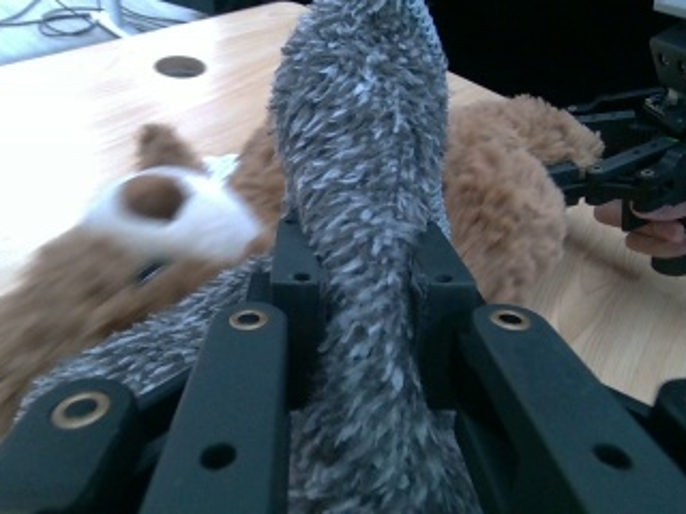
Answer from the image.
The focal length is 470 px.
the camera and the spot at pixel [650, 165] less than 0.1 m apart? no
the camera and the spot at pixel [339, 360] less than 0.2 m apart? yes
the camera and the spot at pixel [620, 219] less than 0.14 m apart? no
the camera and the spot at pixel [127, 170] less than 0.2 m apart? no
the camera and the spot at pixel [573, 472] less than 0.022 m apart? no
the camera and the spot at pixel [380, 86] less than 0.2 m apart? yes
